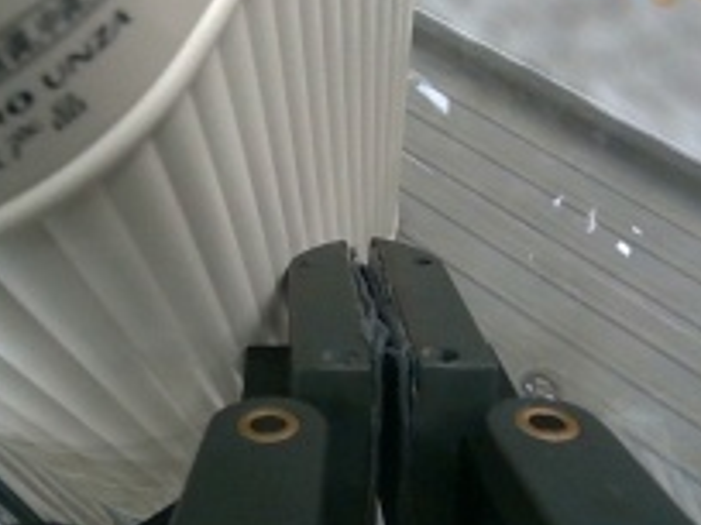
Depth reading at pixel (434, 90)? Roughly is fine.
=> I'd say 8 in.
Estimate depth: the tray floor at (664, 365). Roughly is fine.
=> It's roughly 7 in from the lens.
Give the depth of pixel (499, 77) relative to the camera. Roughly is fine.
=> Somewhere near 8 in.
